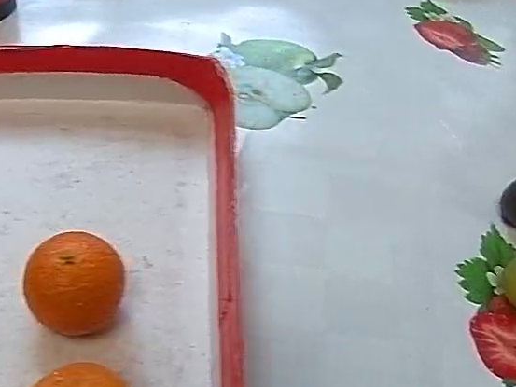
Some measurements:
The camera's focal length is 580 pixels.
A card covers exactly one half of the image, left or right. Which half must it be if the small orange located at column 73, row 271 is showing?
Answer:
right
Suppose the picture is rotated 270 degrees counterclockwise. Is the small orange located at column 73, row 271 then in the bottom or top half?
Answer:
top
